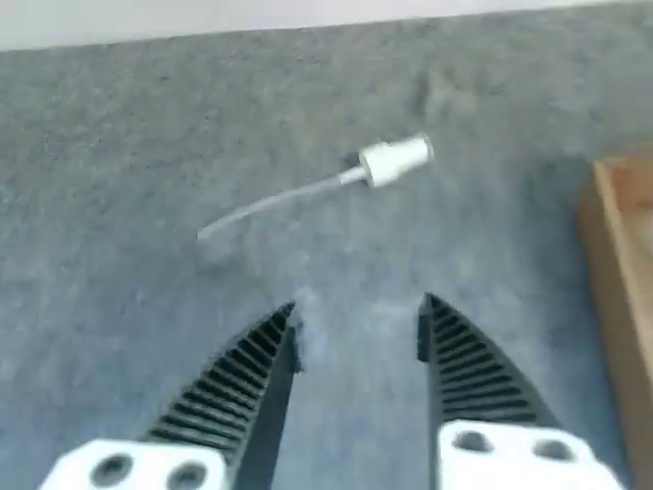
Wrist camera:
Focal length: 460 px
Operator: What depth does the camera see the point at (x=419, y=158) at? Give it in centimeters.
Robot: Approximately 28.1 centimeters.
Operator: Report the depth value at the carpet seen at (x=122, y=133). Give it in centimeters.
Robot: Somewhere near 32.6 centimeters.
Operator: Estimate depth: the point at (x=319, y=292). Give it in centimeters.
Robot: About 25.7 centimeters from the camera.
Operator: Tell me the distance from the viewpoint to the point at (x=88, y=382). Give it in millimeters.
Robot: It's 258 millimeters away.
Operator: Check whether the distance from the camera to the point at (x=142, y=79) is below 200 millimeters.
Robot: nope
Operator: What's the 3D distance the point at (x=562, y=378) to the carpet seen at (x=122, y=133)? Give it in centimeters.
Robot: About 31.0 centimeters, straight-line.
